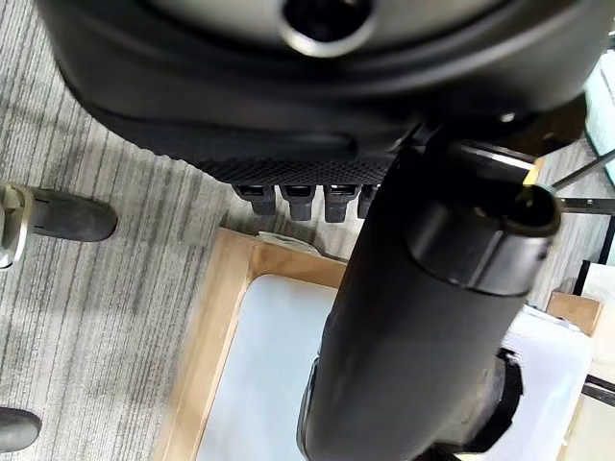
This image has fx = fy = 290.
Please report the distance between the lens and pixel (85, 123). (in cm) No need to be exact. -> The depth is 42 cm.
Tell me the depth offset from pixel (471, 325) to pixel (571, 363). (in cm) No need to be exact. -> Estimated 33 cm.
At what distance from the camera does pixel (33, 402) appear, in cm? No need to be exact. -> 45 cm from the camera.
